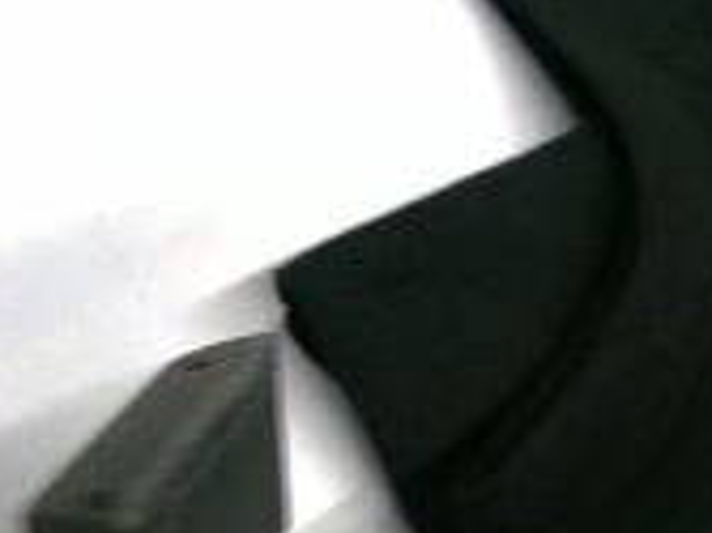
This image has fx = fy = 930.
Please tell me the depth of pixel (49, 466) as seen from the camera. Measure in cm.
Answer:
13.5
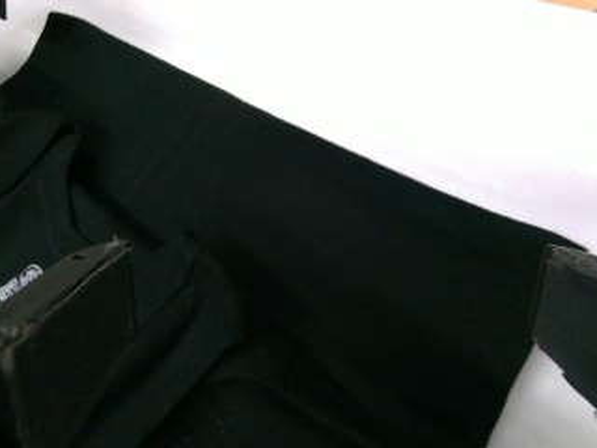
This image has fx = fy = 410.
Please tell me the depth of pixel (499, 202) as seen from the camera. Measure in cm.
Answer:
16.9
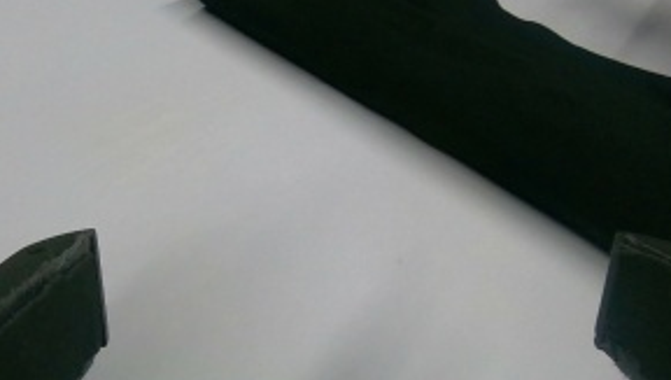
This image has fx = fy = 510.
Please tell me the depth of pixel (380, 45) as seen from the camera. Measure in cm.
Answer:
30.9
